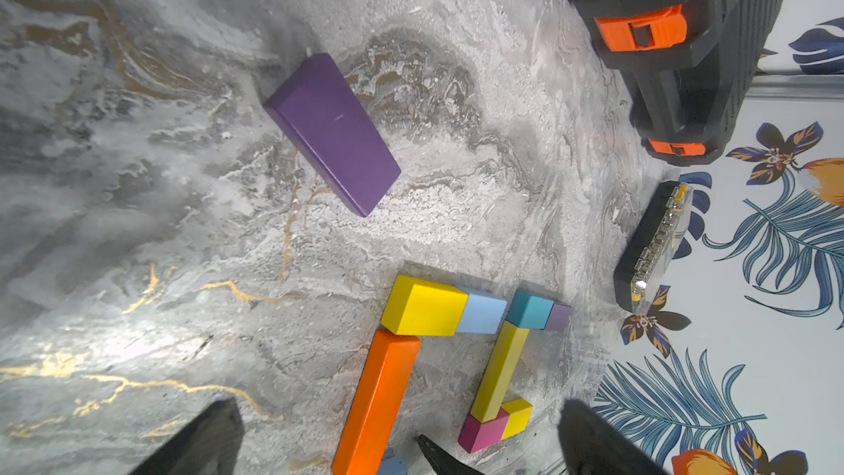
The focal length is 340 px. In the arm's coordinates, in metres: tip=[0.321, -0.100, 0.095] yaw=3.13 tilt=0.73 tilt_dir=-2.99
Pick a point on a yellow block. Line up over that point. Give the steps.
Yellow block: pixel (425, 305)
Going straight down, the gripper lands at: (276, 296)
Offset right in the picture: about 0.081 m
Offset up in the picture: about -0.031 m
Picture right, in the arm's axes = (cos(yaw), sin(yaw)) = (cos(3.13), sin(3.13)) = (-1.000, 0.012)
Picture up, in the arm's axes = (-sin(yaw), cos(yaw)) = (-0.012, -1.000)
Move = offset right * picture right + offset up * picture up = 0.081 * (-1.000, 0.012) + (-0.031) * (-0.012, -1.000) = (-0.081, 0.032) m
New position = tip + move = (0.321, -0.100) + (-0.081, 0.032) = (0.240, -0.068) m
Distance to move = sqrt((-0.081)^2 + 0.032^2) = 0.087 m
Lined up before the move (within 0.02 m)? 0.087 >= 0.02, so no
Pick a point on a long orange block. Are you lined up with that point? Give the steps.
Long orange block: pixel (391, 357)
Going straight down, the gripper lands at: (276, 296)
Offset right in the picture: about 0.056 m
Offset up in the picture: about -0.054 m
Picture right, in the arm's axes = (cos(yaw), sin(yaw)) = (cos(3.13), sin(3.13)) = (-1.000, 0.012)
Picture up, in the arm's axes = (-sin(yaw), cos(yaw)) = (-0.012, -1.000)
Move = offset right * picture right + offset up * picture up = 0.056 * (-1.000, 0.012) + (-0.054) * (-0.012, -1.000) = (-0.055, 0.055) m
New position = tip + move = (0.321, -0.100) + (-0.055, 0.055) = (0.266, -0.045) m
Distance to move = sqrt((-0.055)^2 + 0.055^2) = 0.078 m
Lined up (within 0.02 m)? 0.078 >= 0.02, so no
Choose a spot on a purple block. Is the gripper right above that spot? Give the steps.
Purple block: pixel (313, 107)
Going straight down, the gripper lands at: (276, 296)
Offset right in the picture: about 0.018 m
Offset up in the picture: about 0.076 m
Picture right, in the arm's axes = (cos(yaw), sin(yaw)) = (cos(3.13), sin(3.13)) = (-1.000, 0.012)
Picture up, in the arm's axes = (-sin(yaw), cos(yaw)) = (-0.012, -1.000)
Move = offset right * picture right + offset up * picture up = 0.018 * (-1.000, 0.012) + 0.076 * (-0.012, -1.000) = (-0.019, -0.076) m
New position = tip + move = (0.321, -0.100) + (-0.019, -0.076) = (0.302, -0.176) m
Distance to move = sqrt((-0.019)^2 + (-0.076)^2) = 0.078 m
Lined up (within 0.02 m)? 0.078 >= 0.02, so no
